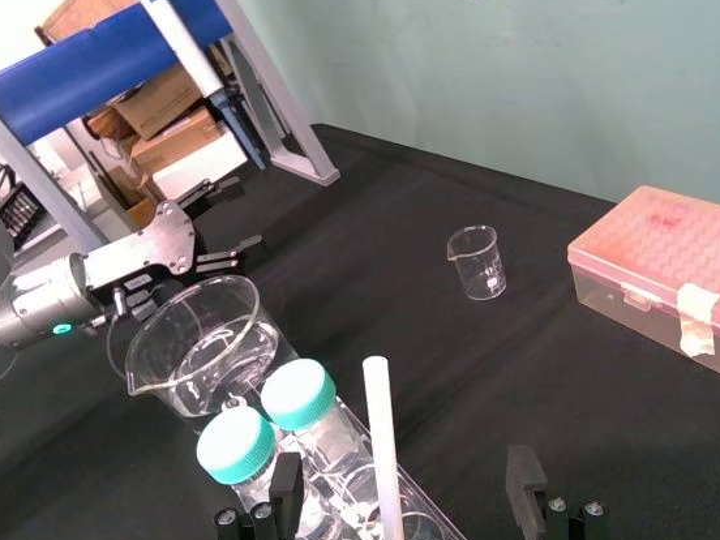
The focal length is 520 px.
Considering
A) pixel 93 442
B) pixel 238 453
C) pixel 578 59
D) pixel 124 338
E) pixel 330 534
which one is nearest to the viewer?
pixel 238 453

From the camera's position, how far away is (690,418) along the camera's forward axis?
28.3 cm

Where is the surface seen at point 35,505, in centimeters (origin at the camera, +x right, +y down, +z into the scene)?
(-27.4, 19.9, 43.3)

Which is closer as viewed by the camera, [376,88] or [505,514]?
[505,514]

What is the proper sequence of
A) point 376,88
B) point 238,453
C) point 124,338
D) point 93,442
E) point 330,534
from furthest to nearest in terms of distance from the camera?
point 376,88, point 124,338, point 93,442, point 330,534, point 238,453

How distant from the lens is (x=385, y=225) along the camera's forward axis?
1.830ft

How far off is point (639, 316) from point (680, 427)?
0.073 metres

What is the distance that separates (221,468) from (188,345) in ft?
0.501

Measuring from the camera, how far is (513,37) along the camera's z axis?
78.2 cm

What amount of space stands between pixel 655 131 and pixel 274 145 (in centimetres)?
53.7

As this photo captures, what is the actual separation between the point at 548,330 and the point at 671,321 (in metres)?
0.085

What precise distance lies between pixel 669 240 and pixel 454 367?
0.166 metres

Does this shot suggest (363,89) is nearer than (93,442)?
No

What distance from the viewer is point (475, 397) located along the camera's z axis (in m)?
0.350

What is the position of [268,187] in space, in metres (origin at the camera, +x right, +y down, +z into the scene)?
(-0.133, -0.120, 0.751)

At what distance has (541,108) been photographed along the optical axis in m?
0.827

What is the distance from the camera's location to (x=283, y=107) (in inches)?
24.74

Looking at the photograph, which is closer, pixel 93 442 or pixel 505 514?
pixel 505 514

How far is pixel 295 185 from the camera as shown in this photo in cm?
71.9

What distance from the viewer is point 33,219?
1.256m

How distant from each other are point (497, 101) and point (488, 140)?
100mm

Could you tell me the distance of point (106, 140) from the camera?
2.356 metres

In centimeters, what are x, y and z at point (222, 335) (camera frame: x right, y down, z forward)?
(-9.6, 4.6, 36.0)
